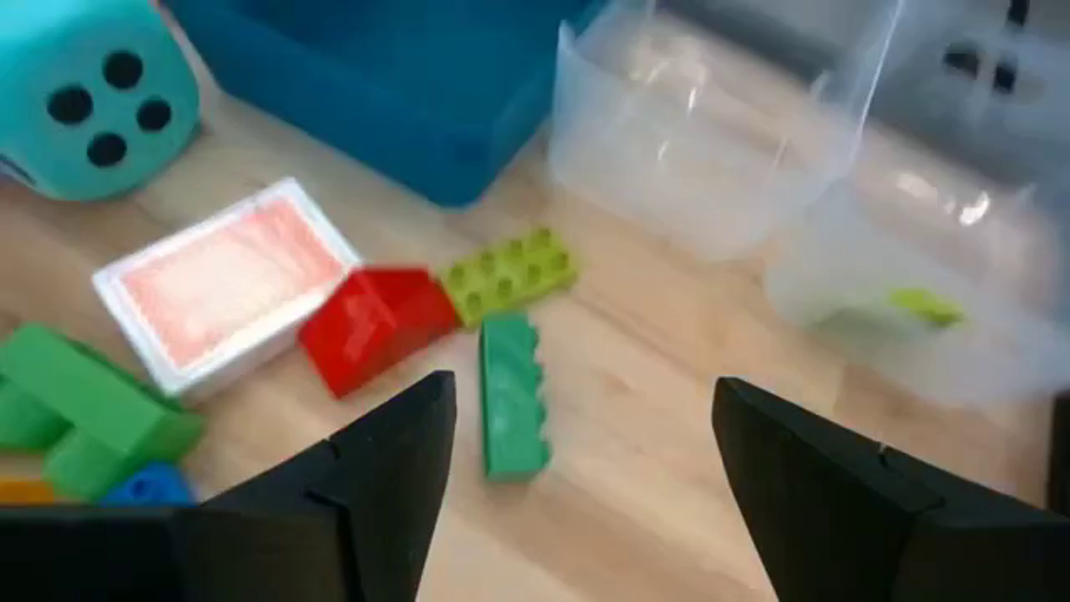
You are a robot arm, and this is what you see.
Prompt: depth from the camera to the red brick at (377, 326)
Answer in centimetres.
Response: Around 21.5 cm.

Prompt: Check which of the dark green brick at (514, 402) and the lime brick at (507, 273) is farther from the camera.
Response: The lime brick.

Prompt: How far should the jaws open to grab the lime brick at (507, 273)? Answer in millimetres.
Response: Around 34 mm.

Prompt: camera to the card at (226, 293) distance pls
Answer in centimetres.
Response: Around 22.6 cm.

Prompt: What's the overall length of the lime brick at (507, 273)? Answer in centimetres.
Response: Around 6.2 cm.

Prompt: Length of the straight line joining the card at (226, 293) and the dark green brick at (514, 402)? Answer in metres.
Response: Around 0.129 m.

